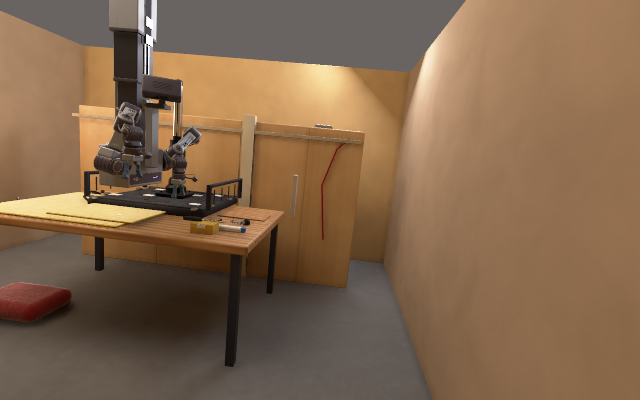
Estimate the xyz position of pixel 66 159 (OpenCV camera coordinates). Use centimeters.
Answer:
(-293.9, -47.0, 346.2)

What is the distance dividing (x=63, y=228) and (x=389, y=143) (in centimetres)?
291.7

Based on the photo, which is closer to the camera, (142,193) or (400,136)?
(142,193)

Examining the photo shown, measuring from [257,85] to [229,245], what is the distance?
7.998 feet

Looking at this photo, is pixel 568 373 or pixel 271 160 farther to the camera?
pixel 271 160

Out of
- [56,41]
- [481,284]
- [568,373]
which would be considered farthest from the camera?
[56,41]

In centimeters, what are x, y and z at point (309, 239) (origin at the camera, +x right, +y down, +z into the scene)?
(-9.7, 36.6, 276.8)

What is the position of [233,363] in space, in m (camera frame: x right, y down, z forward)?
(-0.485, 0.917, 1.674)

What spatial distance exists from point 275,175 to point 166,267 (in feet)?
4.58

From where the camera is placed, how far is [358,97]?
3.34 metres

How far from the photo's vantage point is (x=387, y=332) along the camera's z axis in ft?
7.11

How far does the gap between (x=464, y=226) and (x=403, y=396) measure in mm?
965

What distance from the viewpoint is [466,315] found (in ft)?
4.28

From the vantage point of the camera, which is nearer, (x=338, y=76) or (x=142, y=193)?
(x=142, y=193)

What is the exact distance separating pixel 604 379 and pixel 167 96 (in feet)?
6.19

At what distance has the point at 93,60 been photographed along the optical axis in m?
3.53

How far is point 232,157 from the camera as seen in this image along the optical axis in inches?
106.90

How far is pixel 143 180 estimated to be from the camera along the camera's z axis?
1.63 m

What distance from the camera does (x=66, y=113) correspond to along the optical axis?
340.0 centimetres

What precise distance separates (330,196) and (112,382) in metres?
1.90

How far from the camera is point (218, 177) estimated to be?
275.3 cm

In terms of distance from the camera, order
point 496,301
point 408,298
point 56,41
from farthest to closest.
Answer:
point 56,41 → point 408,298 → point 496,301

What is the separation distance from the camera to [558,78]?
2.913 feet
